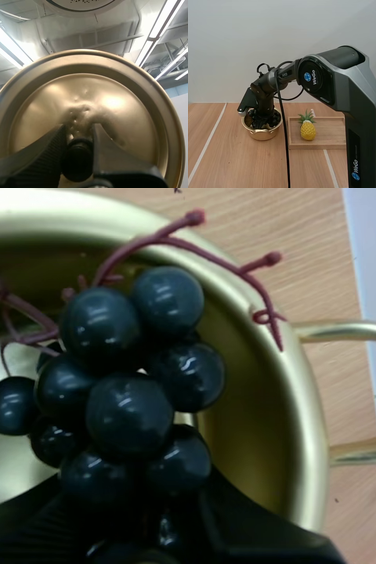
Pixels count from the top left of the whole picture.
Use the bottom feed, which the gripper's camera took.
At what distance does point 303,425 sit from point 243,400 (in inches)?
1.15

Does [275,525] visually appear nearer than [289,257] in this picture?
Yes

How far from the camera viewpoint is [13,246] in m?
0.072

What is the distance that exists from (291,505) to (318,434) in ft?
0.091

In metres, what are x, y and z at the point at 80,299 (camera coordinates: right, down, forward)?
(-0.025, -0.018, 0.071)

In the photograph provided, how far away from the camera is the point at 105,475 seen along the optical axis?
0.248ft

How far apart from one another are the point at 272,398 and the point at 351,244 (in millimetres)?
158

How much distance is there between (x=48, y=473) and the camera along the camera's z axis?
0.140m

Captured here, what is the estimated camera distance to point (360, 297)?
212 mm

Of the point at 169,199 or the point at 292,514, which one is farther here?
the point at 169,199

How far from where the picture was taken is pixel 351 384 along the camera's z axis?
0.705 ft

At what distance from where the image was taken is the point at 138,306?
74 mm

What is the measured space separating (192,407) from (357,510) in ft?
0.705

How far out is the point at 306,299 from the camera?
7.63 inches

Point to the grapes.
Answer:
[124, 399]

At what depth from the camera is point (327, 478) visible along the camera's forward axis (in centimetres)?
10.6

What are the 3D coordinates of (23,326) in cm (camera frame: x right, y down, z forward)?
(-7.1, -2.1, 12.8)

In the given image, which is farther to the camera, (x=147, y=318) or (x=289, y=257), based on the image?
(x=289, y=257)
